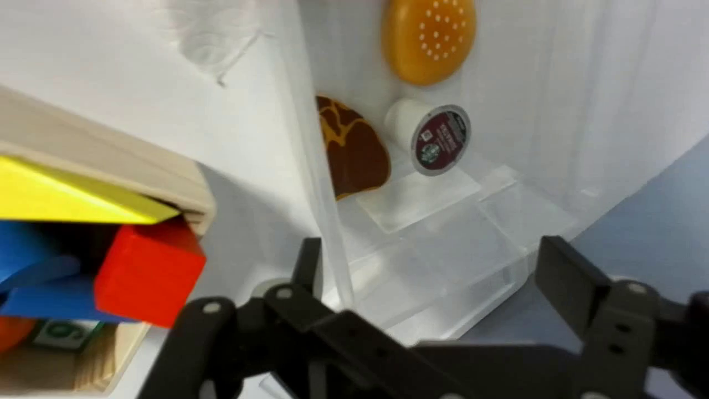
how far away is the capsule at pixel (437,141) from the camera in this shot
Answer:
approximately 26.4 centimeters
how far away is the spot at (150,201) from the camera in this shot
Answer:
approximately 17.4 centimeters
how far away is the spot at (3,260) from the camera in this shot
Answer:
approximately 15.6 centimeters
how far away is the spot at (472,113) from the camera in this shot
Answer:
approximately 34.2 centimeters
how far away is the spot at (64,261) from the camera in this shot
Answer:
approximately 17.4 centimeters
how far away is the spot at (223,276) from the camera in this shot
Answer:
approximately 30.5 centimeters
